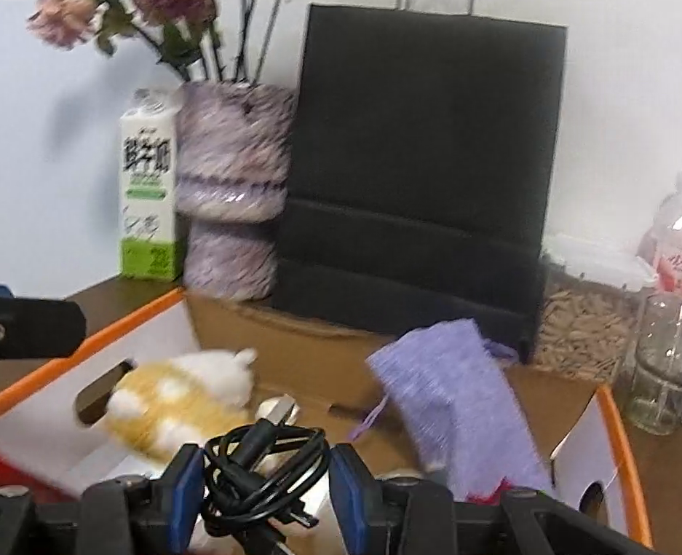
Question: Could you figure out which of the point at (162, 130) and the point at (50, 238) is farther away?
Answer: The point at (50, 238)

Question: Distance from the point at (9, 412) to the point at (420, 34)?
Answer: 17.7 in

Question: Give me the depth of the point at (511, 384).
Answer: 14.2 in

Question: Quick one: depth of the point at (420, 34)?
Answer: 18.3 in

